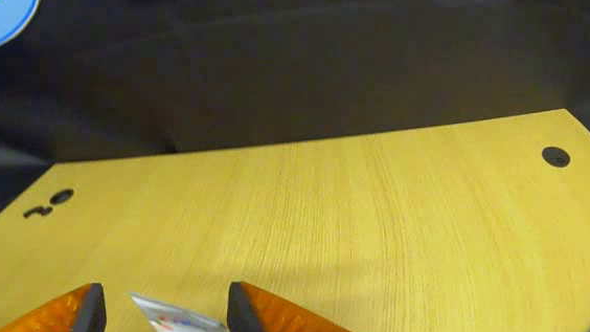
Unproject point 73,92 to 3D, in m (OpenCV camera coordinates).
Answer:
(-0.368, -0.143, 0.467)

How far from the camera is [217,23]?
0.403 meters

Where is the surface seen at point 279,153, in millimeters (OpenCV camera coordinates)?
(-24, -23, 543)

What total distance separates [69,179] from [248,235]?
435 mm

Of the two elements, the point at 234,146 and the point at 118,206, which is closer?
the point at 118,206

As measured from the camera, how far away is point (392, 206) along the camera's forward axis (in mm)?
387

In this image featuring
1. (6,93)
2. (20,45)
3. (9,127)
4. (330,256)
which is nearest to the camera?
(330,256)

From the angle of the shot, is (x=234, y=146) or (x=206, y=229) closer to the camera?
(x=206, y=229)

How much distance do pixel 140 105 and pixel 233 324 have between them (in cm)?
47.6

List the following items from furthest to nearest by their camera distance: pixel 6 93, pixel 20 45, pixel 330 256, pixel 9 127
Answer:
1. pixel 9 127
2. pixel 6 93
3. pixel 20 45
4. pixel 330 256

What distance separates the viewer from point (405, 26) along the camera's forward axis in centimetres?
40.6

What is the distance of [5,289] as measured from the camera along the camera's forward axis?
0.298 m

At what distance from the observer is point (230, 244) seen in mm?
374

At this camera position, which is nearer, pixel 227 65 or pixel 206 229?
pixel 206 229

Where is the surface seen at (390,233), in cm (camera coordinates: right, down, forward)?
(10.9, 8.0, 35.2)

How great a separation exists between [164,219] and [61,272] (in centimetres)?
16.6

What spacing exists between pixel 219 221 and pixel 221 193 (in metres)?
0.068

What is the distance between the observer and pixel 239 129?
543 mm

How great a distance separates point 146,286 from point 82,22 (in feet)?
1.402

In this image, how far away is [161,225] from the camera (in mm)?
415

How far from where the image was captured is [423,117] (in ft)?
1.675

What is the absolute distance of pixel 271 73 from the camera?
1.521ft

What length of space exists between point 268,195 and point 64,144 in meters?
0.435
